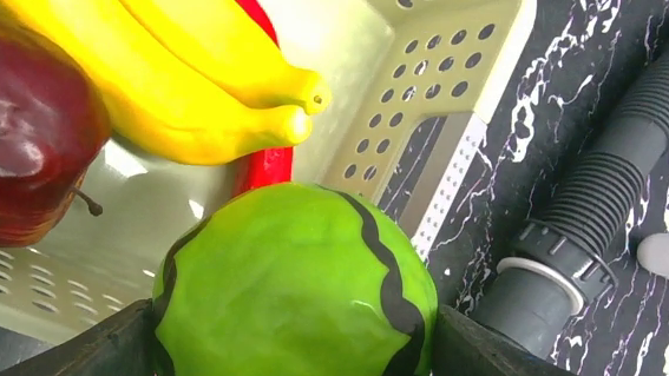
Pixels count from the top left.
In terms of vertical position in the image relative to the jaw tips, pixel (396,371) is further down.
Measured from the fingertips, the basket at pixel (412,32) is 0.184 m away.
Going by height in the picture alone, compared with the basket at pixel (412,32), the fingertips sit lower.
